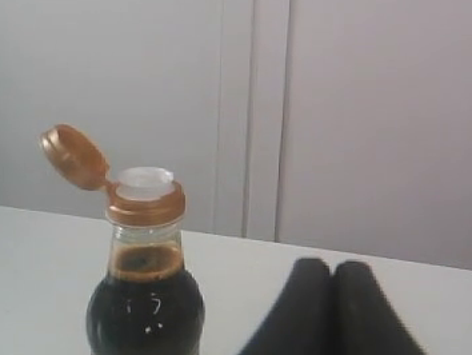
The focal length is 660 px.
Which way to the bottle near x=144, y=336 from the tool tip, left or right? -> left
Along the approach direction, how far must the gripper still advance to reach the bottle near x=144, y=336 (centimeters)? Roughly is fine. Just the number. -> 20
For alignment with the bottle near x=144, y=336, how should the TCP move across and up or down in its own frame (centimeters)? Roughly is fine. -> left by 10, down by 16
